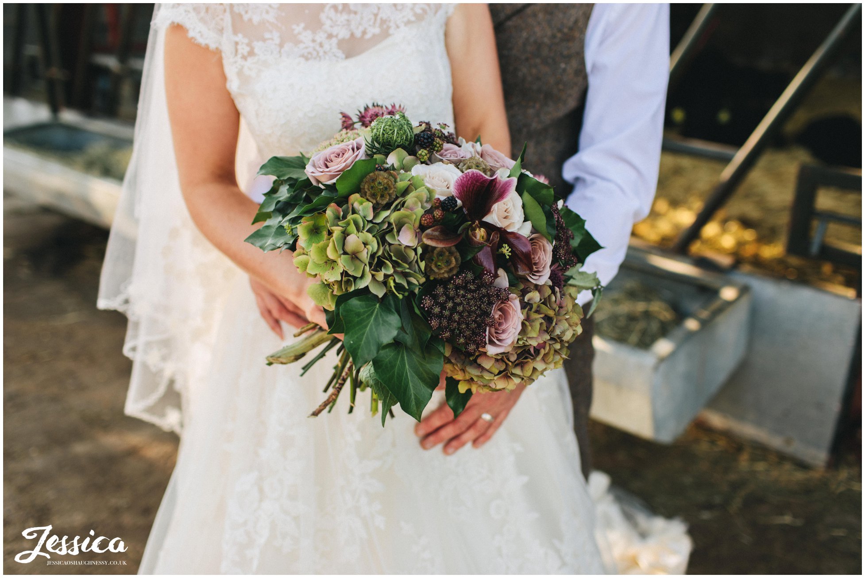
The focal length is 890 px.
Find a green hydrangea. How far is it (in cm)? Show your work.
Location: (529, 346)
Edges: (460, 391), (576, 304)
Apparent size = sqrt((576 - 460)**2 + (391 - 304)**2) = 145 px
Actual size ~ 15.7 cm
Distance = focal length * actual size / apparent size = 890 * 15.7 / 145 = 96.4 cm
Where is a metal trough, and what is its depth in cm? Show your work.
Location: (675, 355)
Edges: (628, 431), (714, 274)
Apparent size = sqrt((714 - 628)**2 + (431 - 274)**2) = 179 px
Actual size ~ 38.2 cm
Distance = focal length * actual size / apparent size = 890 * 38.2 / 179 = 189.9 cm
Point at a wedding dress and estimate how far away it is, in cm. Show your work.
Location: (263, 410)
Edges: (194, 9), (397, 570)
Apparent size = sqrt((397 - 194)**2 + (570 - 9)**2) = 597 px
Actual size ~ 82.2 cm
Distance = focal length * actual size / apparent size = 890 * 82.2 / 597 = 122.5 cm
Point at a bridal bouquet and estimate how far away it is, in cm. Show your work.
Location: (426, 262)
Edges: (262, 167), (568, 343)
Apparent size = sqrt((568 - 262)**2 + (343 - 167)**2) = 353 px
Actual size ~ 37.1 cm
Distance = focal length * actual size / apparent size = 890 * 37.1 / 353 = 93.5 cm
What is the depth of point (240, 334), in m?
1.265
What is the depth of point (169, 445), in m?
2.139
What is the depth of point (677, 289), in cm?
218.9
